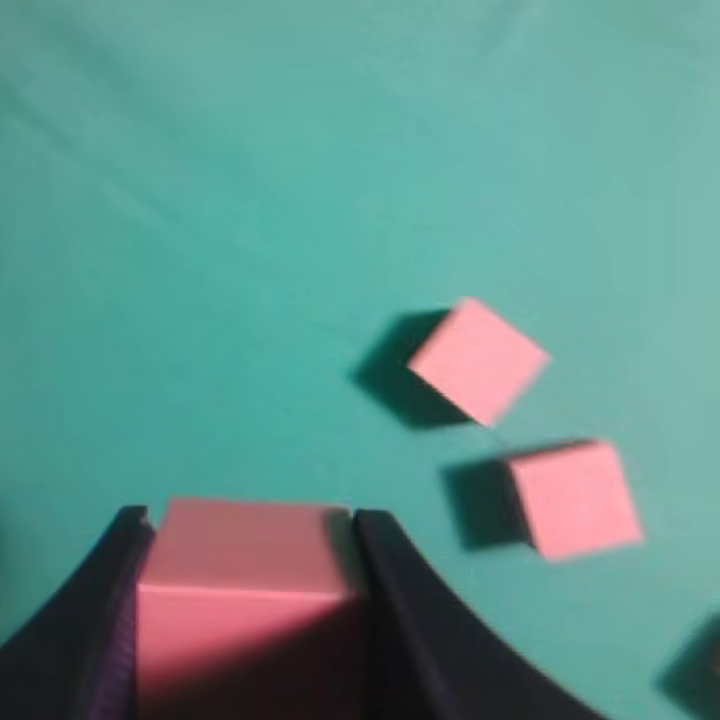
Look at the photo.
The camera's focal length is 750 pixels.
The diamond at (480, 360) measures 32 mm across.
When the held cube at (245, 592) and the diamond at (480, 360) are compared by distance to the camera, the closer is the held cube.
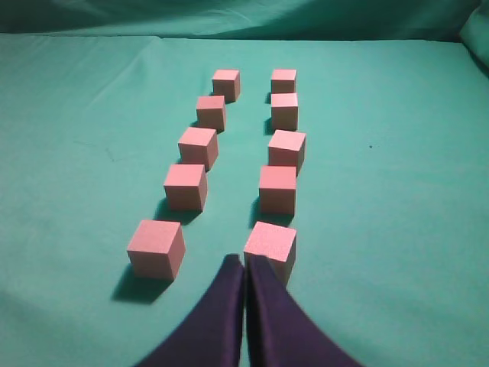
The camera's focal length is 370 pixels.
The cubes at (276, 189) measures 28 mm across.
